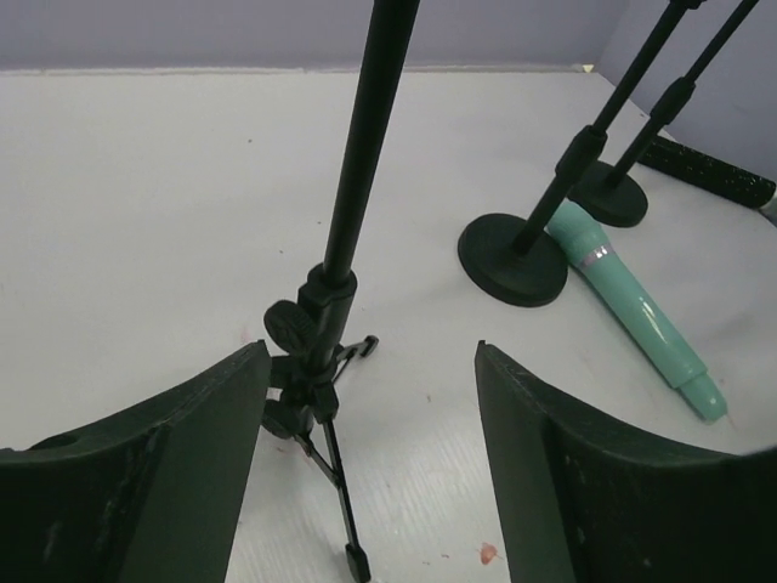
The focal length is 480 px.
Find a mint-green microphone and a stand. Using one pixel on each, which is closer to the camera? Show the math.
Mint-green microphone: at (573, 227), depth ≈ 46.2 cm
Stand: at (608, 193), depth ≈ 55.7 cm
Comparison: 46.2 < 55.7
Answer: mint-green microphone
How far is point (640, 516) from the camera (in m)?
0.05
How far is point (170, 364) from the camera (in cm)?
31.7
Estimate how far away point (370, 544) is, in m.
0.28
